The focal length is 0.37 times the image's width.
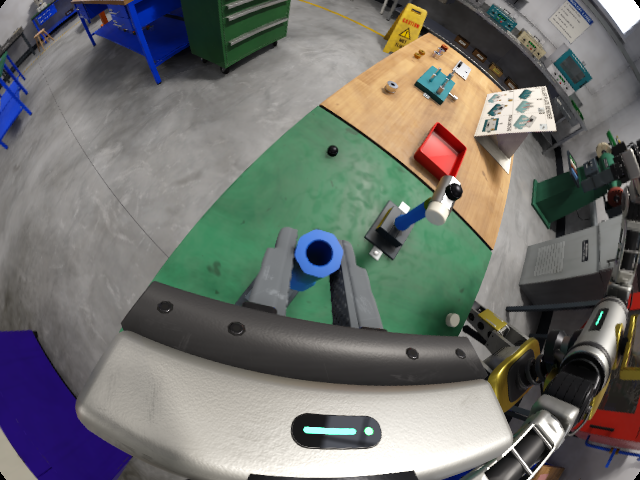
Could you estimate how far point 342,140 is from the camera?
533 millimetres

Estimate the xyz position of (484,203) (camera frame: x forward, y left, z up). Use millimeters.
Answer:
(584, -487, 108)

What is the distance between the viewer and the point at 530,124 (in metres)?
0.483

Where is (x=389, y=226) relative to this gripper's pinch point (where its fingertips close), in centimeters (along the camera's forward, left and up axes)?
(30.8, -14.3, 3.2)

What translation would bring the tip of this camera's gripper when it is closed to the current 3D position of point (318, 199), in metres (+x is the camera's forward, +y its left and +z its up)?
(0.335, -0.001, 0.088)

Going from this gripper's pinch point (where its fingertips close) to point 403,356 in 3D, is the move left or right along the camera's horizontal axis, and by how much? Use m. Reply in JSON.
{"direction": "right", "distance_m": 0.028}

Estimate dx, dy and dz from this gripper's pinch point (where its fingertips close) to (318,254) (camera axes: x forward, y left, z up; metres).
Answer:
(-0.004, -0.003, -0.004)

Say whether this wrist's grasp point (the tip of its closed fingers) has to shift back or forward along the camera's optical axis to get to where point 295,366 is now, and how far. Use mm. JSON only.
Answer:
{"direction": "back", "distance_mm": 102}

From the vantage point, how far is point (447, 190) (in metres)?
0.297

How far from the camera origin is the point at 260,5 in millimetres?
1010

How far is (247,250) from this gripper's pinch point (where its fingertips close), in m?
0.316

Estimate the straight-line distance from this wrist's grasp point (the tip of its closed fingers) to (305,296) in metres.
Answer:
0.305

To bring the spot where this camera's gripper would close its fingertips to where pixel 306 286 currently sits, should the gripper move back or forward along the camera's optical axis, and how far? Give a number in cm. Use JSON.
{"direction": "forward", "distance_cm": 4.3}

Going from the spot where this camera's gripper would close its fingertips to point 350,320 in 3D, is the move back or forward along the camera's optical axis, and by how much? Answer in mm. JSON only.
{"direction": "back", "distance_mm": 65}

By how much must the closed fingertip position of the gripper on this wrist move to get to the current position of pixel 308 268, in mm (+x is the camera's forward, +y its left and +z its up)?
(-36, 2, -9)

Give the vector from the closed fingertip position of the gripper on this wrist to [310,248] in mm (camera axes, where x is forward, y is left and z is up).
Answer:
(-14, 1, 0)

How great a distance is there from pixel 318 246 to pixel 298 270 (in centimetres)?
1.8

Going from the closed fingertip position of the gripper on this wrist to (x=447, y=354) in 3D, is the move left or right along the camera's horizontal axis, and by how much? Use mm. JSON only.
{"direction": "right", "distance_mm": 45}

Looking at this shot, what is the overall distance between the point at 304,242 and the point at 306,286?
0.278 ft

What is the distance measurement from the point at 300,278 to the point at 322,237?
35mm
